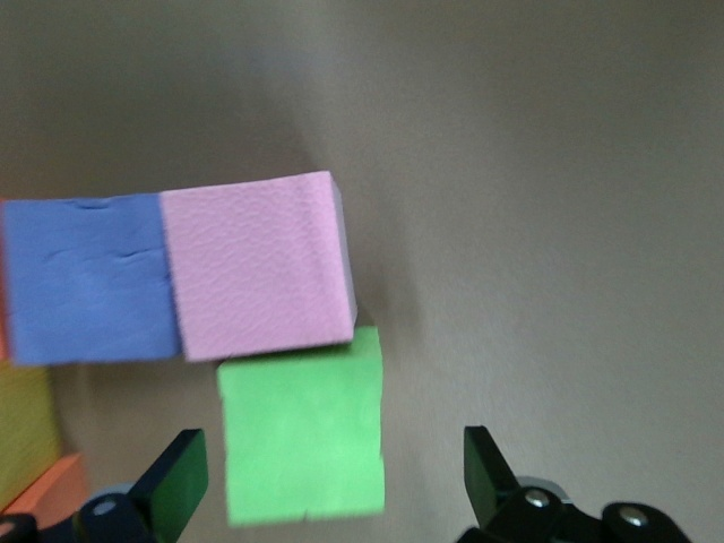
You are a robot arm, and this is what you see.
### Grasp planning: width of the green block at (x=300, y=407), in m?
It measures about 0.055 m.

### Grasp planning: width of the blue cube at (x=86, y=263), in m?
It measures about 0.056 m.

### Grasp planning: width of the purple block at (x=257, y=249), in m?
It measures about 0.062 m.

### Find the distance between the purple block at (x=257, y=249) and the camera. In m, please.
I'd say 0.154 m.

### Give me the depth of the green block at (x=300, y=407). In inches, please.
6.1 in or so.

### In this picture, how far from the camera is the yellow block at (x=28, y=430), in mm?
The camera is 188 mm from the yellow block at (x=28, y=430).

